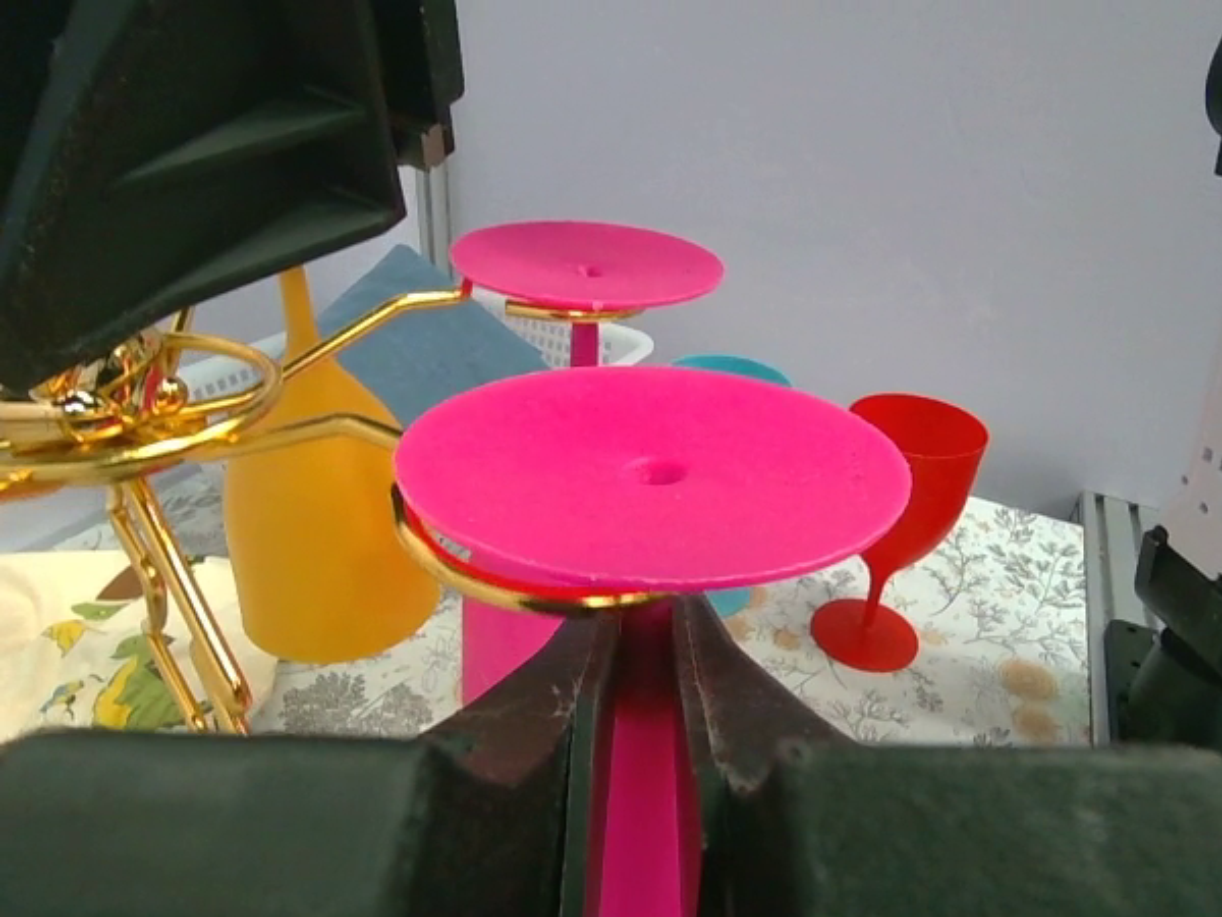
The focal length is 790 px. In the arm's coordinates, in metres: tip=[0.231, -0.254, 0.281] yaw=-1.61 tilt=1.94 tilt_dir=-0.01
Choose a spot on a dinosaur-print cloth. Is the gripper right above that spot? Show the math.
Dinosaur-print cloth: at (78, 667)
Where the gripper would land: (636, 599)
Offset right in the image ≈ -0.282 m
Offset up in the image ≈ 0.195 m, after correcting for the viewing angle (in raw pixels, the point is below the landing spot)
Image right, in the arm's axes = (cos(yaw), sin(yaw)) = (cos(-1.61), sin(-1.61)) = (-0.039, -0.999)
Image up, in the arm's axes = (-sin(yaw), cos(yaw)) = (0.999, -0.039)
Move = offset right · image right + offset up · image up = -0.282 · (-0.039, -0.999) + 0.195 · (0.999, -0.039) = (0.206, 0.274) m
Goal = tip + move = (0.231, -0.254) + (0.206, 0.274) = (0.437, 0.020) m
Length of the move = √(0.206² + 0.274²) = 0.343 m
Lined up (within 0.02 m)? 0.343 ≥ 0.02, so no
